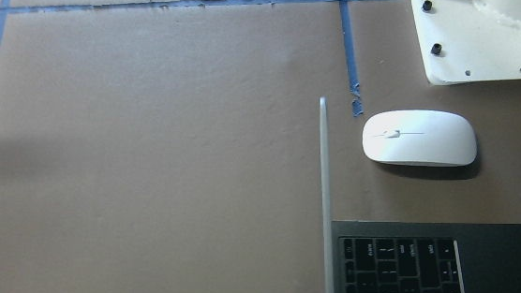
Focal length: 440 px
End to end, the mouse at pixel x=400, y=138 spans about 11 cm.
